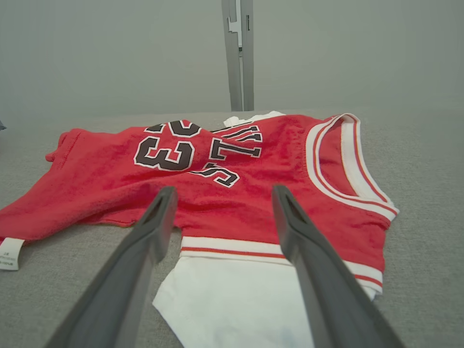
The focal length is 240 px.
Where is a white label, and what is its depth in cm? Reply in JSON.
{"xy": [6, 255], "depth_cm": 22.8}
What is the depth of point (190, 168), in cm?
28.5
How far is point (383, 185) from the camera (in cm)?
25.7
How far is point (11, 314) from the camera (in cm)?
20.2
